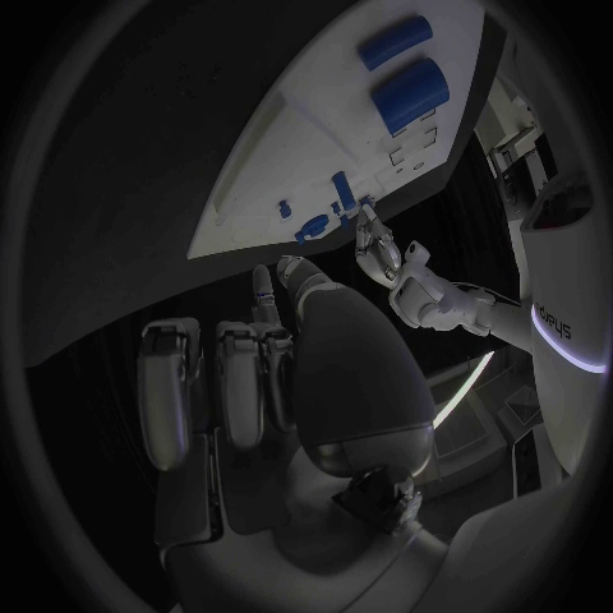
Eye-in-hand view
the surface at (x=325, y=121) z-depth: 4.6 inches
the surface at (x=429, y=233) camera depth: 41.5 inches
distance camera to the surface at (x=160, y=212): 4.9 inches
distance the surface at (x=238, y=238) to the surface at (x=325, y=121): 7.4 inches
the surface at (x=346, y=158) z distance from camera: 6.3 inches
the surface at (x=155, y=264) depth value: 7.4 inches
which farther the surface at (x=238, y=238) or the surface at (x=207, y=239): the surface at (x=238, y=238)
